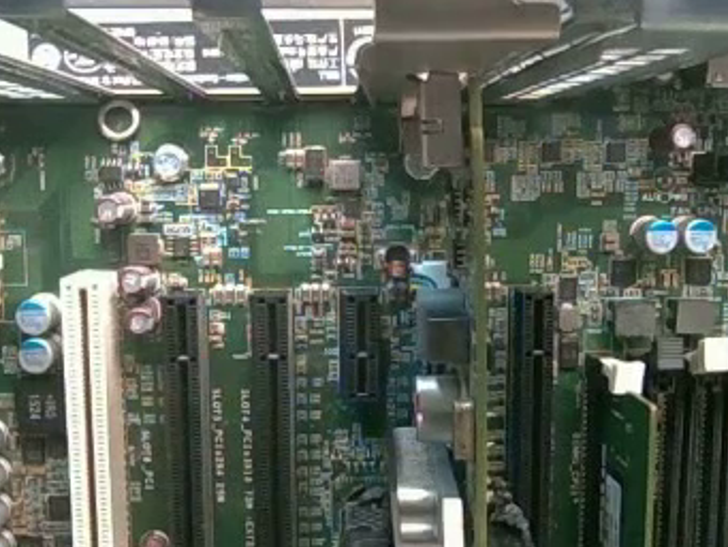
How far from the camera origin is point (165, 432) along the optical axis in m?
0.208

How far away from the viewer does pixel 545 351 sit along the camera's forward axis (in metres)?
0.202

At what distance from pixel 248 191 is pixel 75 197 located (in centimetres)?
4.1

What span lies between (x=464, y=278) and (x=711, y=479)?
8.2 cm

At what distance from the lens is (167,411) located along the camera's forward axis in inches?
8.12

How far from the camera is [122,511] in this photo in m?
0.206

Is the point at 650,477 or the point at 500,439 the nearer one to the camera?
the point at 650,477

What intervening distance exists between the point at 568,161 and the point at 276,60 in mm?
94

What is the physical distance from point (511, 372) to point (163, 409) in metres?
0.086

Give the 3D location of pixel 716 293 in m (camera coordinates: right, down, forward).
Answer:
(0.089, 0.005, 0.208)

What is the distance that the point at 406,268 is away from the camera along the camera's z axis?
20.5cm

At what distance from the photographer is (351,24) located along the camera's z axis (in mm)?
200

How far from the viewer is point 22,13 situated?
0.305 feet

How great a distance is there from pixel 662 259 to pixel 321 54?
0.321ft

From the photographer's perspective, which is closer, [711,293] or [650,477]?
[650,477]

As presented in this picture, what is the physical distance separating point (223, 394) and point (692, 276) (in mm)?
120

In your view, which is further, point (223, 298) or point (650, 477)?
point (223, 298)

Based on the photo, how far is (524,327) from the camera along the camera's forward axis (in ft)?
0.658

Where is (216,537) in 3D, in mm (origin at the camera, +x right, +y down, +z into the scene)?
(-37, 66, 212)

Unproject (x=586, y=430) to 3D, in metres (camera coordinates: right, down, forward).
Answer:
(0.056, 0.040, 0.210)

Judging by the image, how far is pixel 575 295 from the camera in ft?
0.680
